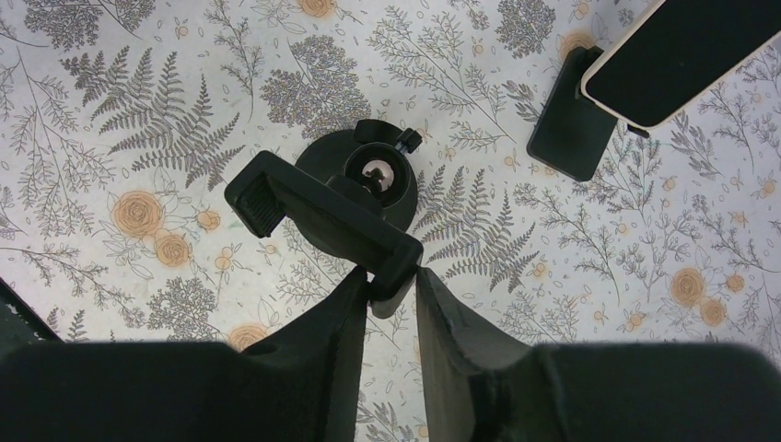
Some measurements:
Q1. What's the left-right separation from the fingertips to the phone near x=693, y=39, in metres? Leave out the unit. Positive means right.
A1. 0.201

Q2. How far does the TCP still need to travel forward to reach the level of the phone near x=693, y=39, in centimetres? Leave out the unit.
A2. 18.3

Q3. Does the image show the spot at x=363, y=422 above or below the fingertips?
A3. below

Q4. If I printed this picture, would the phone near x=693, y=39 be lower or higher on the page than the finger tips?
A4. higher

